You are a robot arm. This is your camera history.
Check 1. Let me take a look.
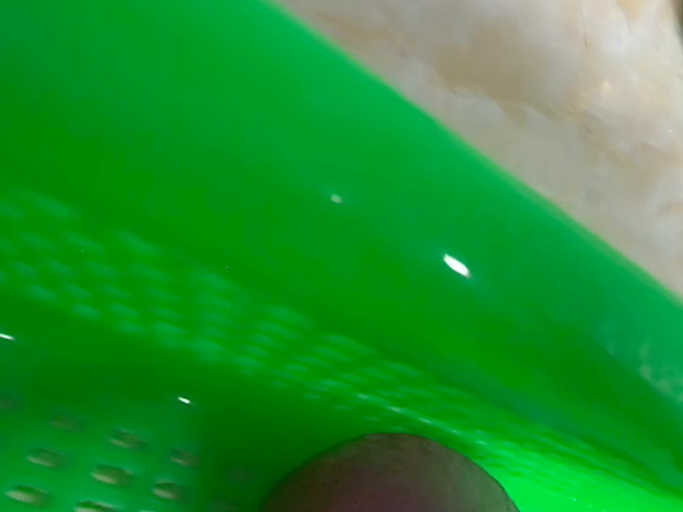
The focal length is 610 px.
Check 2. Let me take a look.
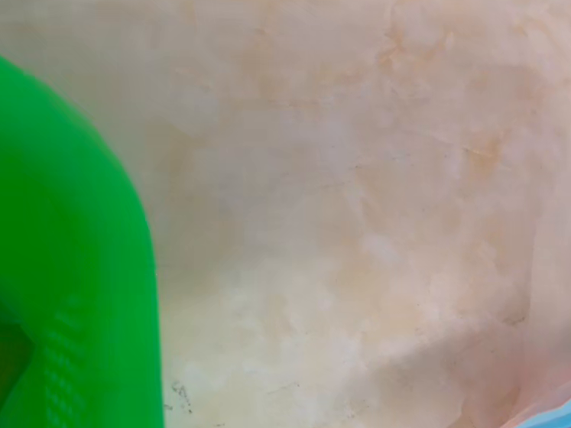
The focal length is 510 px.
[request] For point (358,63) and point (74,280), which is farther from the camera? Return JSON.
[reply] {"result": "point (358,63)"}
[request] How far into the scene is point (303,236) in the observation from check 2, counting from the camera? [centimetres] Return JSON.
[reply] {"result_cm": 29.8}
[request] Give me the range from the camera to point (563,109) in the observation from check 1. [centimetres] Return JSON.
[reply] {"result_cm": 17.6}
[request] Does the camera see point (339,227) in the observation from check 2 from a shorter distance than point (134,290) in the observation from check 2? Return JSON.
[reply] {"result": false}
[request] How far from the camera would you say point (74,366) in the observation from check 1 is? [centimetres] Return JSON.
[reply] {"result_cm": 12.9}
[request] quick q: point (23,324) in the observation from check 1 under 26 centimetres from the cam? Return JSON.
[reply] {"result": true}
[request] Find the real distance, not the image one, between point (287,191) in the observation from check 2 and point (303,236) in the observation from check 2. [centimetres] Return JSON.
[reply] {"result_cm": 2.5}
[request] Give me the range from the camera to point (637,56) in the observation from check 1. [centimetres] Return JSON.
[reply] {"result_cm": 18.7}
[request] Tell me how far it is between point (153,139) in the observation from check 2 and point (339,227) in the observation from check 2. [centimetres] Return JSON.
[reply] {"result_cm": 10.0}
